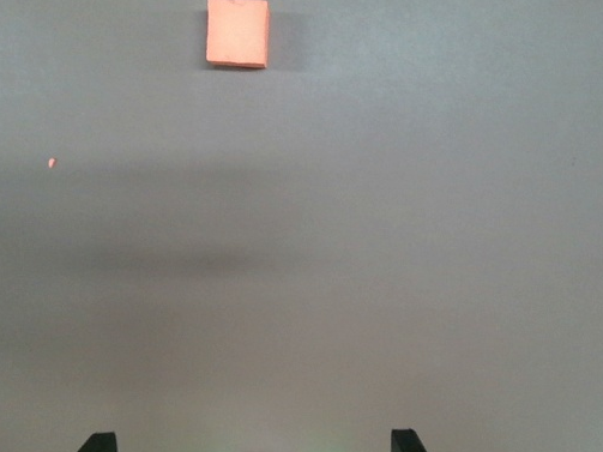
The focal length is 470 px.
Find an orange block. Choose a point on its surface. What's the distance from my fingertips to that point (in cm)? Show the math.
Where the fingertips would meet: at (255, 437), depth ~ 16.4 cm
Orange block: at (237, 31), depth ~ 49.5 cm
Forward = object depth - fingertip depth = 49.5 - 16.4 = 33.1 cm
Right of the fingertips ~ -4.1 cm
Down from the fingertips ~ -31.3 cm
Distance = sqrt(forward**2 + right**2 + down**2) = sqrt(33.1**2 + (-4.1)**2 + (-31.3)**2) = 45.7 cm
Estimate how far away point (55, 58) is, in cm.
54.4
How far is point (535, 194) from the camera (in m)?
0.58
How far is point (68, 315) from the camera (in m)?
0.66
